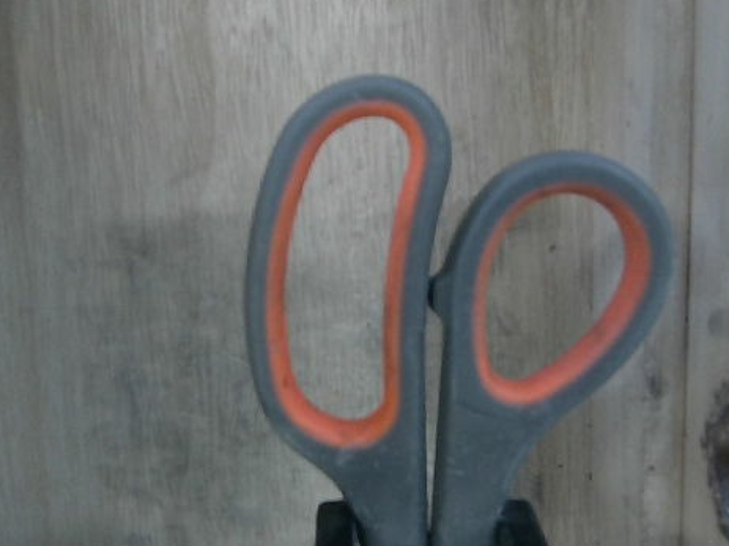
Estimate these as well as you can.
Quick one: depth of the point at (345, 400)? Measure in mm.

It's 207 mm away.

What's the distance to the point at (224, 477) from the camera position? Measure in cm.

Somewhere near 21.0 cm.

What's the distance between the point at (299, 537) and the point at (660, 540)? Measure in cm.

I get 9.9 cm.

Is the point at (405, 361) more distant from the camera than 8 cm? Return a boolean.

true

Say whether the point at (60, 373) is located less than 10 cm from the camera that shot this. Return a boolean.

false

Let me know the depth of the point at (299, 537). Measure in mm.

213 mm.

